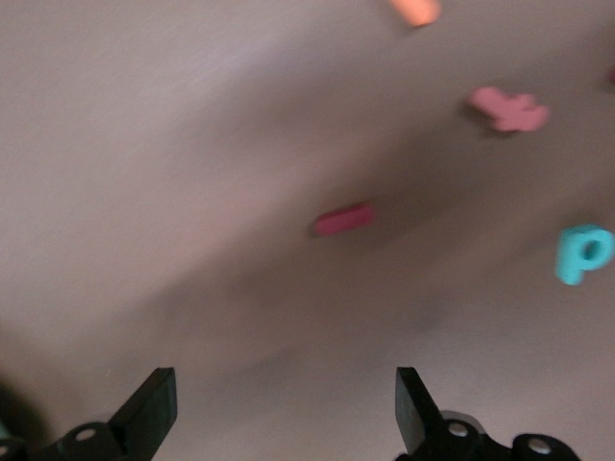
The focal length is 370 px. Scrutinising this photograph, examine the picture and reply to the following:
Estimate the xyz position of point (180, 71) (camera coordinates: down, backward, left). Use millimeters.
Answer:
(-72, -162, 57)

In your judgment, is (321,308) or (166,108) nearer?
(166,108)

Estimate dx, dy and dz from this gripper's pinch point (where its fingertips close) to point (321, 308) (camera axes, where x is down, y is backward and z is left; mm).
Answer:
(-20, -46, -16)

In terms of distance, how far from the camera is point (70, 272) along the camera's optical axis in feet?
0.644

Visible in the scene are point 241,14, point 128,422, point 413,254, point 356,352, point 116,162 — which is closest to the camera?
point 128,422

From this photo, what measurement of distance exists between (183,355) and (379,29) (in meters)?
0.200

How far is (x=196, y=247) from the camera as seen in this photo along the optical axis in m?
0.194

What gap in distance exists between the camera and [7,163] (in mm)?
174

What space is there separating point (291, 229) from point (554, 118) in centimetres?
13.7

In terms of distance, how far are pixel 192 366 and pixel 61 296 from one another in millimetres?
82

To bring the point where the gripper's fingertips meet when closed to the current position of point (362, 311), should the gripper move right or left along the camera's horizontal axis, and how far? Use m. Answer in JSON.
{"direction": "right", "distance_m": 0.040}

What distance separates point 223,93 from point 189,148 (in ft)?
0.098

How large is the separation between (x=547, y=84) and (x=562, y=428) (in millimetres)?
228

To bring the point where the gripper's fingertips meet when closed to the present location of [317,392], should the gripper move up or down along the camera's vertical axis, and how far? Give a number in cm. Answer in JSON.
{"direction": "down", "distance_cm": 3.7}

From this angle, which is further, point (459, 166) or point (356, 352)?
point (356, 352)

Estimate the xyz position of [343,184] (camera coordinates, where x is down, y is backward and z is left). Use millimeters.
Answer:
(-25, -184, -16)

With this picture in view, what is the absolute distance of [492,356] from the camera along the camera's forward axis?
0.228m

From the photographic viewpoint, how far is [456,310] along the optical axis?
8.43 inches

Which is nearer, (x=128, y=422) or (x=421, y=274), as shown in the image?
(x=128, y=422)

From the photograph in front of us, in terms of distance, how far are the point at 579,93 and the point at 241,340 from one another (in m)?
0.213

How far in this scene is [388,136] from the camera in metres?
0.176

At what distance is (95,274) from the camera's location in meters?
0.197

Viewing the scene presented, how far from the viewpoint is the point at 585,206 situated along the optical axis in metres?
0.192

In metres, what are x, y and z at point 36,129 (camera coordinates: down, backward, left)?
(-0.048, -0.169, 0.125)

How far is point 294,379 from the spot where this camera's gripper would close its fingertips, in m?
0.070

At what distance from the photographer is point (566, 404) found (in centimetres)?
24.4

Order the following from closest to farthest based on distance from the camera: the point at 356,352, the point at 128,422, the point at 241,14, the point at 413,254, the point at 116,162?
the point at 128,422 < the point at 241,14 < the point at 116,162 < the point at 413,254 < the point at 356,352
